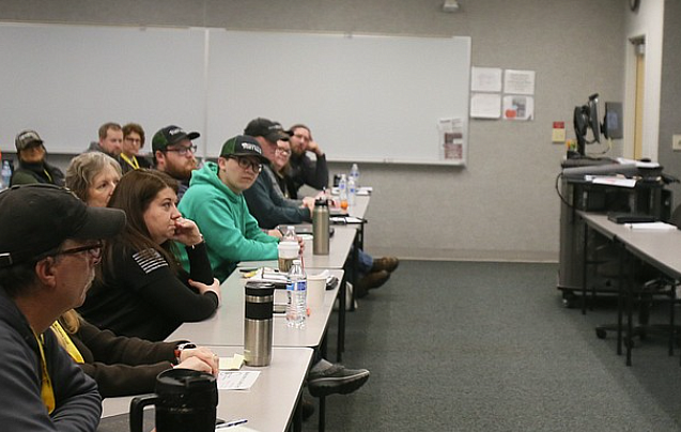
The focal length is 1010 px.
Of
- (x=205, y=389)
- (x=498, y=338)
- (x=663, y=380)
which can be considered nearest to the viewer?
(x=205, y=389)

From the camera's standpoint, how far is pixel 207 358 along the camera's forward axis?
95.2 inches

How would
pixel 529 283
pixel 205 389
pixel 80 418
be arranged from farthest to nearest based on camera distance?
pixel 529 283 → pixel 80 418 → pixel 205 389

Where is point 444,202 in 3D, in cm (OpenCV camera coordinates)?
(104, -13, 1008)

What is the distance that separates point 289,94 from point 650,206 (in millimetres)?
4107

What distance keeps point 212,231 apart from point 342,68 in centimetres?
558

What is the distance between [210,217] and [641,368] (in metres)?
2.68

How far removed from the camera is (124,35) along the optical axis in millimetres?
10069

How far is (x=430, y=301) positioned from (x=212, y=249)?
3392mm

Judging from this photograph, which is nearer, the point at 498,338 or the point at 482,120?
the point at 498,338

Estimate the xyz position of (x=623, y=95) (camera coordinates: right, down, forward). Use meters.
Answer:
(2.80, -1.19, 9.84)

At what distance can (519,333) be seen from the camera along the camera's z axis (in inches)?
261

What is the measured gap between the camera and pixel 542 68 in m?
9.91

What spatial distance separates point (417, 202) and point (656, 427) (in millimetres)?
5706

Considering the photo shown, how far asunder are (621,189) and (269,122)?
2.69 metres

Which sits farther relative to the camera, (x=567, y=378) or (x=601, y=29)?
(x=601, y=29)

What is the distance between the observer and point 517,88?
32.6 ft

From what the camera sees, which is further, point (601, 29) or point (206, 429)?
point (601, 29)

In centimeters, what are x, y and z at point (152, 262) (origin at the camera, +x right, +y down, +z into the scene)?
(-59, 15, 323)

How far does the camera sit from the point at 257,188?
21.0ft

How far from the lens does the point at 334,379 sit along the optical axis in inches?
144

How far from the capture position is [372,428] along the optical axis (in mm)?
4509

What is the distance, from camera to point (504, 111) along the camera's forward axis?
9.97 m
